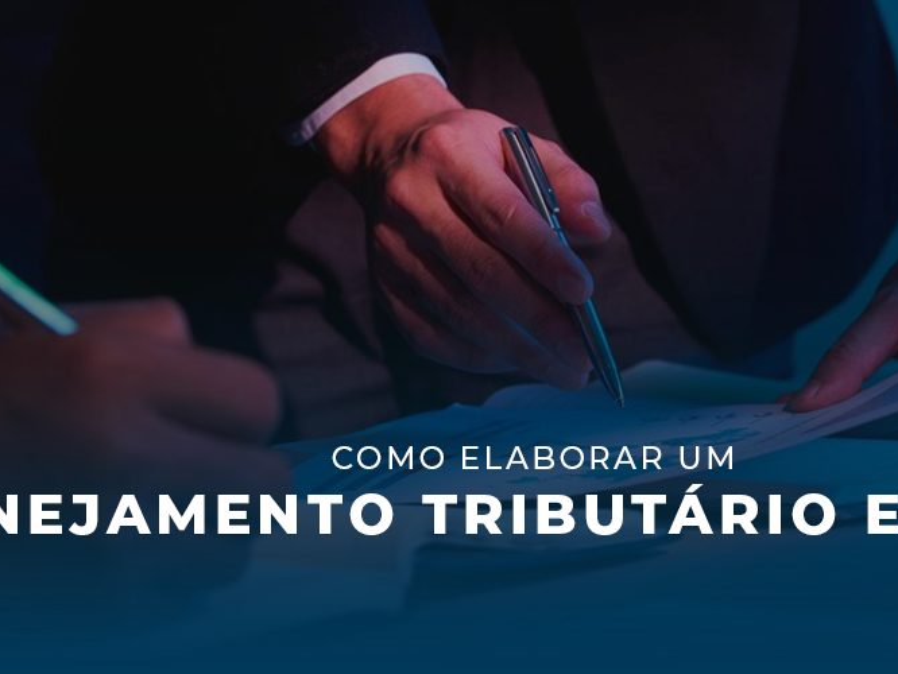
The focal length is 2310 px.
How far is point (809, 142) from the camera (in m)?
1.440
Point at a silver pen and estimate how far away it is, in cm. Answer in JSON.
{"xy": [553, 219], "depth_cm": 105.1}
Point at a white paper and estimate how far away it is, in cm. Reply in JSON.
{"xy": [707, 422], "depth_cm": 104.8}
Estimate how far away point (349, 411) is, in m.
1.456
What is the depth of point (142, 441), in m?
0.747
